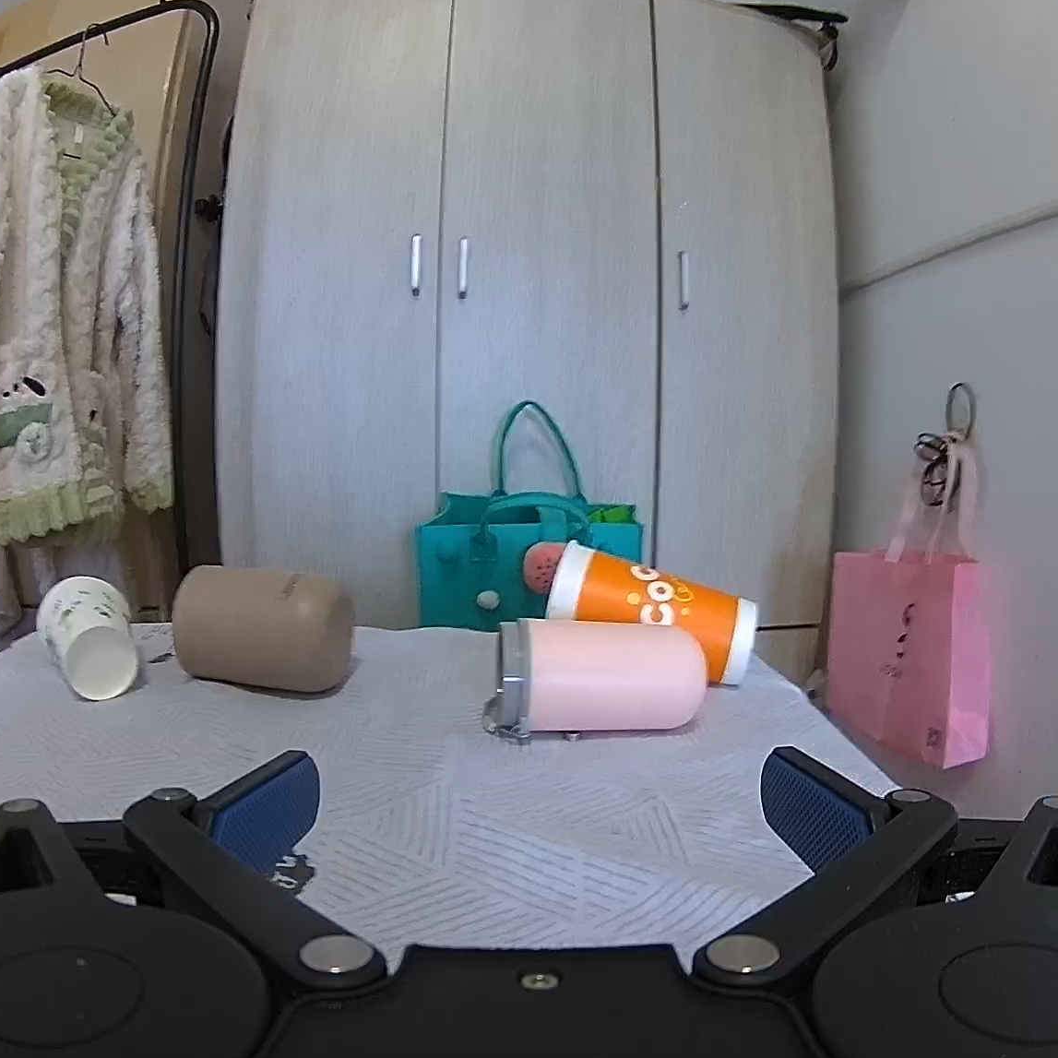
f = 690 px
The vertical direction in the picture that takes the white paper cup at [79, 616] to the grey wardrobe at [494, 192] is up.
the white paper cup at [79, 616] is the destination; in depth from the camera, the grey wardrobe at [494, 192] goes closer
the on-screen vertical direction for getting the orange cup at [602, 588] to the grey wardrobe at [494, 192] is up
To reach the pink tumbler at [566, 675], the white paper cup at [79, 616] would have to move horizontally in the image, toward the right.
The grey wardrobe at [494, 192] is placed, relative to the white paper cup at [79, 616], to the right in this shot.
